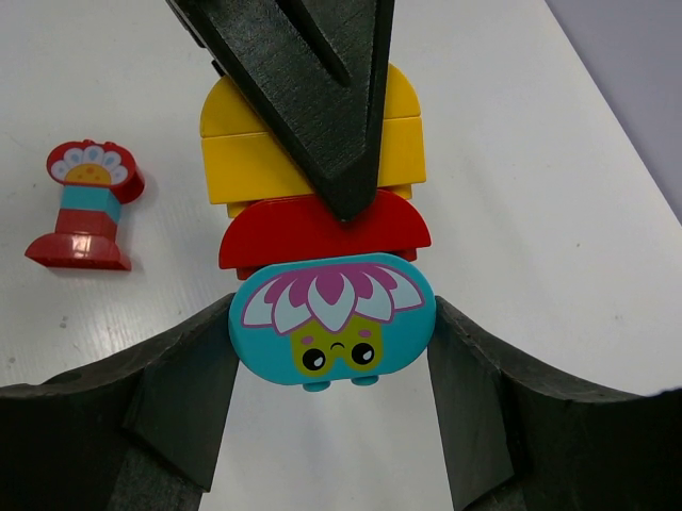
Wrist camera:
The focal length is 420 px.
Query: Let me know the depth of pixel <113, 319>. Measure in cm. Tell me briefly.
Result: About 32.3 cm from the camera.
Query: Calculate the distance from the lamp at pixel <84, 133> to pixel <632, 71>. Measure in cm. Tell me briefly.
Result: I can't spot any lamp.
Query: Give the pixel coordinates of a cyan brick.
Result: <333, 317>
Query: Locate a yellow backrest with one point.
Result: I'd need a view that shows the yellow backrest, and this one doesn't.
